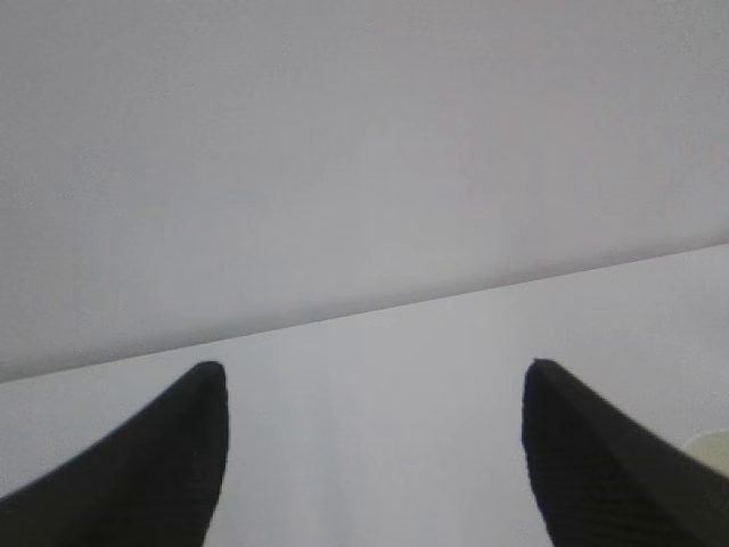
- Distance of the surface at (79, 100) from camera < 20 cm?
- no
- What's the distance to the point at (713, 450) from the camera position?
- 32.5 cm
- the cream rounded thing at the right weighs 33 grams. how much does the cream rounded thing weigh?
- 33 grams
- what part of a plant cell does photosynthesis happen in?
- the chloroplasts
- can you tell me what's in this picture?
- two dark gripper fingers reach in over a plain white surface with a grey area behind it, and a bit of something cream and rounded shows at the right edge.
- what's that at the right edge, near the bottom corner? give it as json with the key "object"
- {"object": "a pale cream thing with a rounded edge, mostly cut off by the frame"}
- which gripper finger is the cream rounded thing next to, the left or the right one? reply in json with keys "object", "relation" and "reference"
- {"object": "cream rounded thing", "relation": "next to", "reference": "right gripper finger"}
